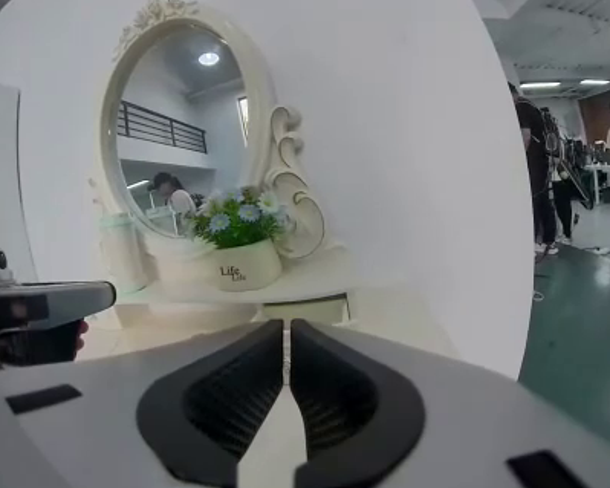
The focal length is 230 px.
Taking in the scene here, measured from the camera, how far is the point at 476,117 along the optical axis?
389 mm

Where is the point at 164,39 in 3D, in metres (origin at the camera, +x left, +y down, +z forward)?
(0.377, -0.542, 0.411)

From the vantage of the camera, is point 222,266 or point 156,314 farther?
point 156,314

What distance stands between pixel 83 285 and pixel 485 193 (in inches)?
25.59

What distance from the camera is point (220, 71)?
0.419m

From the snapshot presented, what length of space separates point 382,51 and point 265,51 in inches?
9.88

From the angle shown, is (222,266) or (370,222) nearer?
(222,266)

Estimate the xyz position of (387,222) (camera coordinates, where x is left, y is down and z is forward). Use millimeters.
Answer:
(-166, -41, 451)

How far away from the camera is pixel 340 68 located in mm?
386

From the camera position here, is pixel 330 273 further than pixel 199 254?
No

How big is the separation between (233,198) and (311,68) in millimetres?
313

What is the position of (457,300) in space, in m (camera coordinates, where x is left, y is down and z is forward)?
(-0.344, 0.135, 0.477)

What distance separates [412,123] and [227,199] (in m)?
0.386

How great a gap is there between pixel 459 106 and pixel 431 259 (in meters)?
0.329

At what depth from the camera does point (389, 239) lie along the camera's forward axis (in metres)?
0.458

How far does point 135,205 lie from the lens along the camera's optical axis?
1.757ft

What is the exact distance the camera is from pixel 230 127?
1.477ft

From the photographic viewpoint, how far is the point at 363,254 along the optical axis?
1.536ft

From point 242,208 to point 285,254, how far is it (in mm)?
149

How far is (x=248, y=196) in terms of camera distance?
15.28 inches

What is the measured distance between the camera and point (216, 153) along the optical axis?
47.0 cm
